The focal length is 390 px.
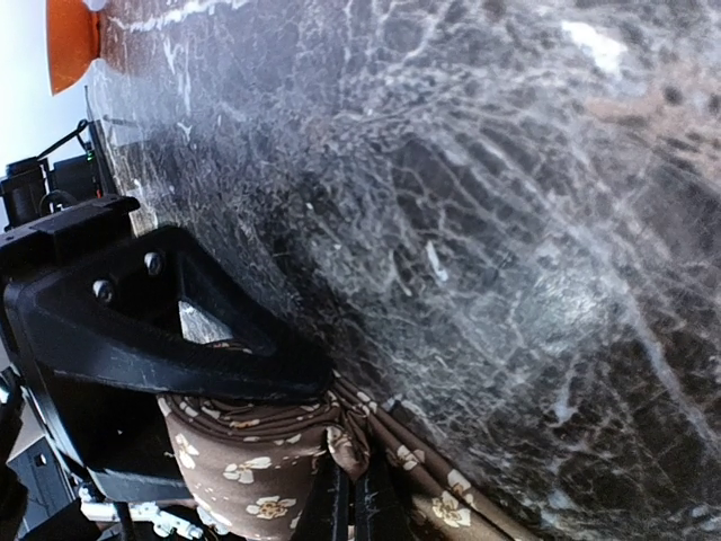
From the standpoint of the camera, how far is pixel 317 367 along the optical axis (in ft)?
0.301

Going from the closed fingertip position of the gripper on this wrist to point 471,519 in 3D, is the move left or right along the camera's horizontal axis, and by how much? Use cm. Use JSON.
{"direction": "right", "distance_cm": 2.7}

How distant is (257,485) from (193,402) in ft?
0.085

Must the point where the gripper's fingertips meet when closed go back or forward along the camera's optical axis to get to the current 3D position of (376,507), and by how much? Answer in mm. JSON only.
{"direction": "back", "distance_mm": 28}

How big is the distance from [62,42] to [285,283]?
0.360 m

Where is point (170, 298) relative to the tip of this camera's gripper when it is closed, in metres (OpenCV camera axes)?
(-0.059, -0.043, 0.024)

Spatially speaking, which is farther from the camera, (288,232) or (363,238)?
(288,232)

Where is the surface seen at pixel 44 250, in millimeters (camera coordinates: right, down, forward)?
(-95, -6, 93)

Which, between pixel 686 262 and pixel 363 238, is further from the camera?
pixel 363 238

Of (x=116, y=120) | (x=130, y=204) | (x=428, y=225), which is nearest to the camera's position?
(x=428, y=225)

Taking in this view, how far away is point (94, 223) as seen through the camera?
11.1 cm

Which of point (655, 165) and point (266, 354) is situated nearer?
point (655, 165)

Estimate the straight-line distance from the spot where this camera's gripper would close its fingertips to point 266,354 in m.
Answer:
0.038

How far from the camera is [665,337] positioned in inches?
1.41

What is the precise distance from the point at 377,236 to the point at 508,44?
0.041 m

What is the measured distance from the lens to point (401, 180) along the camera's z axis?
6.2 cm

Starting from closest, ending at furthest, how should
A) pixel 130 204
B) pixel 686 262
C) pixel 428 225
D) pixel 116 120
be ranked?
pixel 686 262 < pixel 428 225 < pixel 130 204 < pixel 116 120

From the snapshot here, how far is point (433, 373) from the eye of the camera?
0.071 m

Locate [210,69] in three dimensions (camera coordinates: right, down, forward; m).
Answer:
(-0.044, -0.063, 0.104)

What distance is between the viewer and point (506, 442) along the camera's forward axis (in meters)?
0.061

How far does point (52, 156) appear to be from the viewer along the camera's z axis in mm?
381

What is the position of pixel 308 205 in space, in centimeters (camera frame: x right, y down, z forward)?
(-0.9, -1.5, 8.6)

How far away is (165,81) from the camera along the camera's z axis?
0.468 feet

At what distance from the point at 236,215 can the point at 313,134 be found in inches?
2.09

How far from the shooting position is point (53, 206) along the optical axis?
38.1cm

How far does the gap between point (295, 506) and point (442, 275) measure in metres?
0.070

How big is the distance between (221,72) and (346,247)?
0.068 meters
